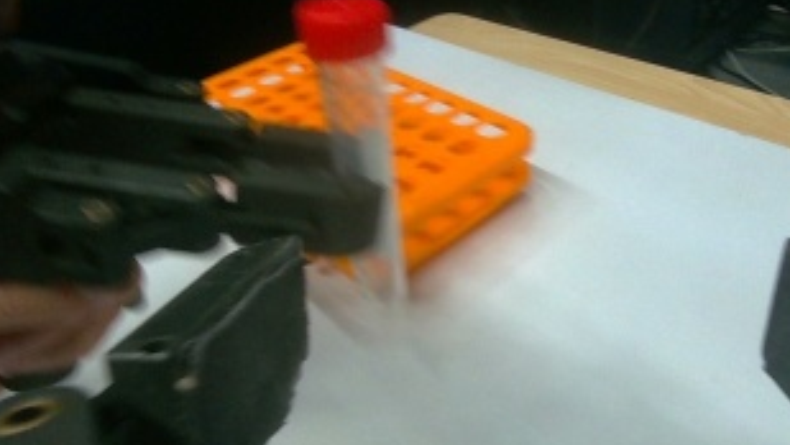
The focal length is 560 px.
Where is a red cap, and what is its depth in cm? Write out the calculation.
Location: (338, 16)
Endpoints: (295, 25), (384, 25)
Size in the image = 384 - 295 = 89 px
True size ≈ 2.0 cm
Distance from the camera = focal length × true size / size in the image = 560 × 2.0 / 89 = 12.6 cm
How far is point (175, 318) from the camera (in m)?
0.068
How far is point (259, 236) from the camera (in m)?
0.149
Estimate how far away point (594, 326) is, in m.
0.262
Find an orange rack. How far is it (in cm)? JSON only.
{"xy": [464, 144], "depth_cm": 30.8}
